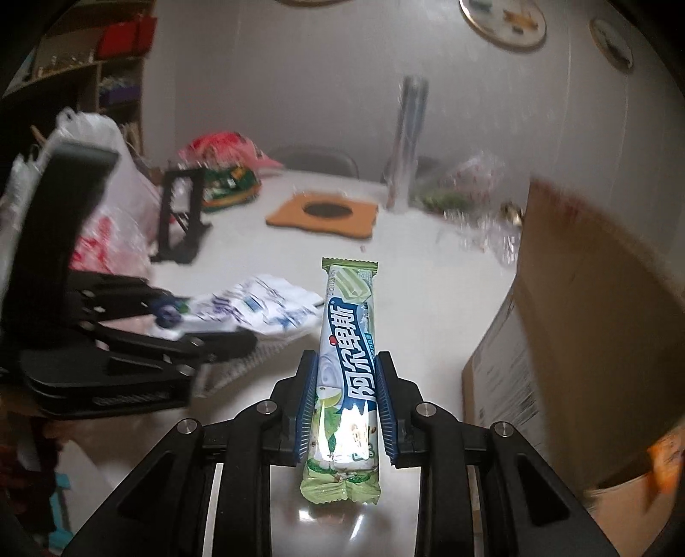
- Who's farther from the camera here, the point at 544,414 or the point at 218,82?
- The point at 218,82
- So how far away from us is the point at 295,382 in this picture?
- ~0.097 meters
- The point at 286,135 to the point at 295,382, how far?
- ~1.317 meters
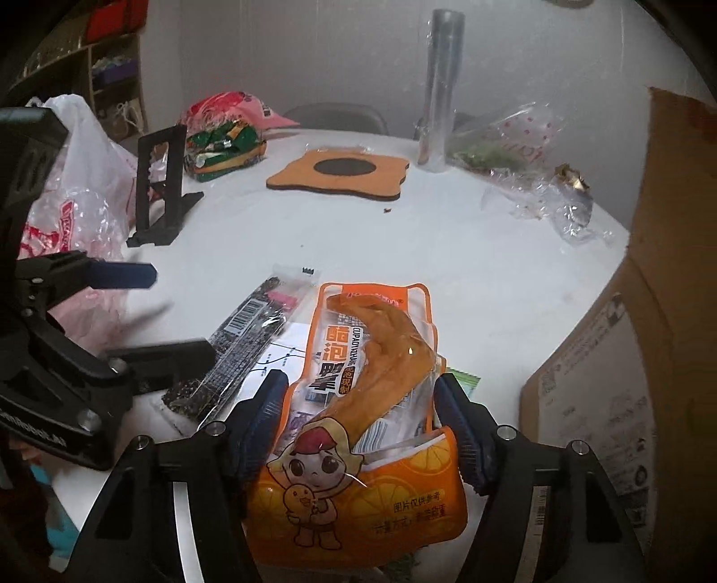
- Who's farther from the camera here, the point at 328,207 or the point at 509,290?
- The point at 328,207
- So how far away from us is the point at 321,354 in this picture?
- ~0.145 meters
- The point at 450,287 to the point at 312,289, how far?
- ~0.114 meters
